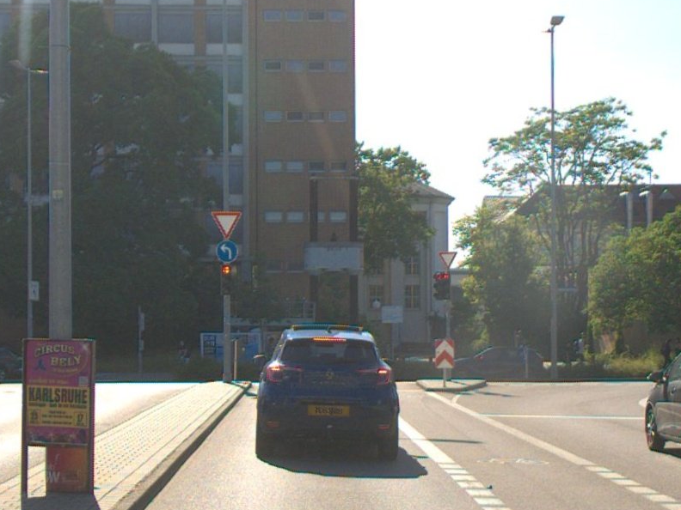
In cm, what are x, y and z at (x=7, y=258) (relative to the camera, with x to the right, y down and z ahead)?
(-1760, 18, 7307)

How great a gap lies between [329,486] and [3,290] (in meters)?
65.3

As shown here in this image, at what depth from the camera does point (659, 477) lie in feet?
51.2

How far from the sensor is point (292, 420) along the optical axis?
16479 mm

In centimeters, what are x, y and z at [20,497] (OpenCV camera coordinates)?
(-268, 194, 1151)

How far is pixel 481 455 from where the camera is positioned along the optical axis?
713 inches

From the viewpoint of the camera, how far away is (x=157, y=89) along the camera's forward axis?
80.1 m

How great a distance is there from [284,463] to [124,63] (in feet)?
208

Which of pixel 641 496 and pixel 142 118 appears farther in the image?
pixel 142 118

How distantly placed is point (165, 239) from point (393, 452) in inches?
2456

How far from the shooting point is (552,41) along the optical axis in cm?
5129

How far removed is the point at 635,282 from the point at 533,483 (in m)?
56.6

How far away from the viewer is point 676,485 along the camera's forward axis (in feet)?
48.5

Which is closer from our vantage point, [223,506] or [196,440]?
[223,506]

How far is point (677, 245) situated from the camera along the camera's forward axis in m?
68.9

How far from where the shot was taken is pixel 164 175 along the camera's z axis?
7805cm

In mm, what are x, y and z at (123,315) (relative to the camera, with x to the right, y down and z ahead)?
(-11996, 3183, 76561)

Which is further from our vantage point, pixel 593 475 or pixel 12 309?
pixel 12 309

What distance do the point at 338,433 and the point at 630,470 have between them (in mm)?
3455

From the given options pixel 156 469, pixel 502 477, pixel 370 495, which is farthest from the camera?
pixel 502 477

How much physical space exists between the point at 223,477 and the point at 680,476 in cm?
523

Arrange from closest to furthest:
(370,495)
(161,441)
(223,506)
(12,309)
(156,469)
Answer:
(223,506), (370,495), (156,469), (161,441), (12,309)

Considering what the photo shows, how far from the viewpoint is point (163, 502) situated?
40.3 feet
